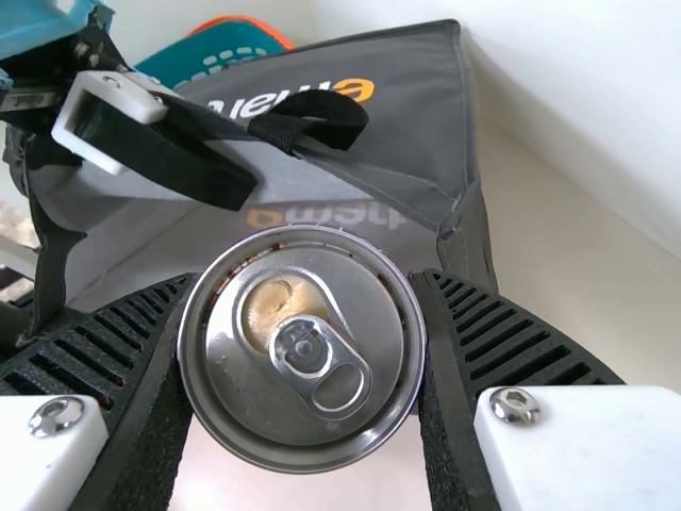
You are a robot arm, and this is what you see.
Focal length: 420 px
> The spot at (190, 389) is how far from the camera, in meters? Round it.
0.09
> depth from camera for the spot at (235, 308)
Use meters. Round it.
0.09
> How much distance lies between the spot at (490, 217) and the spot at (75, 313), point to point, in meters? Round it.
0.39
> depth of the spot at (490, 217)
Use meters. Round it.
0.46
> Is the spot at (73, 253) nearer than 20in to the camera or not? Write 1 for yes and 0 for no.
1
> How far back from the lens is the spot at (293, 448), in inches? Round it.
3
